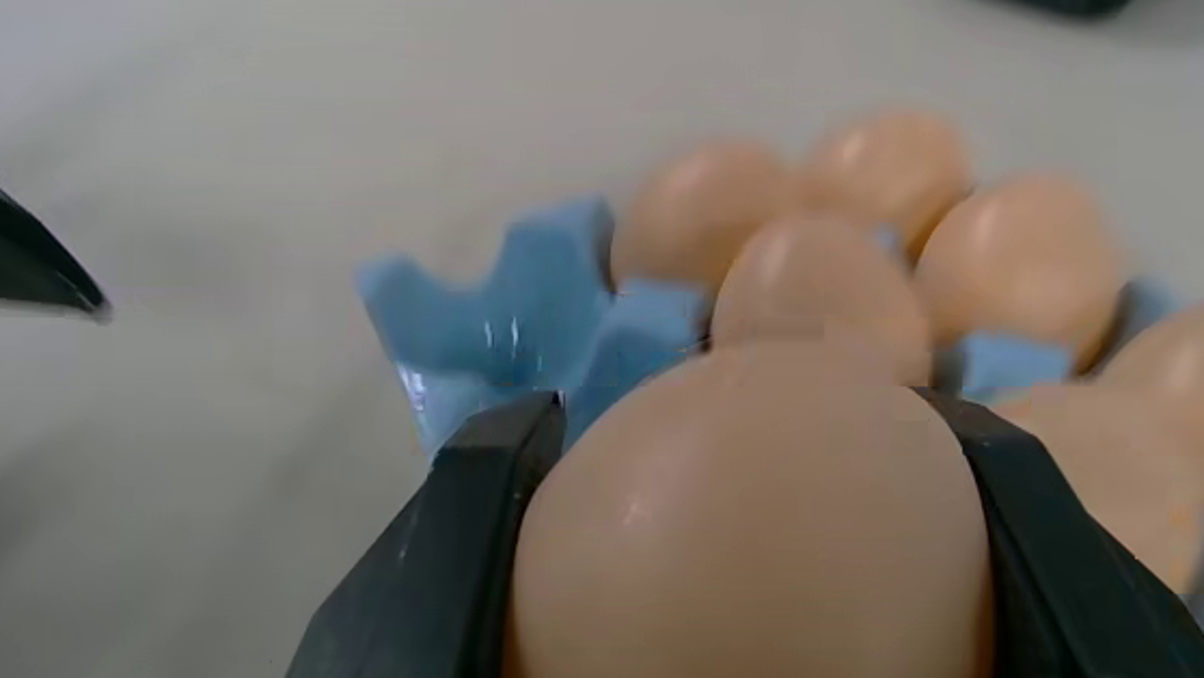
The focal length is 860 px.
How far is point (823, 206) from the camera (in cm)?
20.7
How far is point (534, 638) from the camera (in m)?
0.061
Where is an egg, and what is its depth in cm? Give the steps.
Pixel: (751, 633)
Edge pixels: (510, 605), (991, 605)
Span in pixels = 991 - 510 = 481 px
True span ~ 3.6 cm
Depth = focal length * true span / span in pixels = 860 * 3.6 / 481 = 6.4 cm
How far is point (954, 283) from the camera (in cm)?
18.2
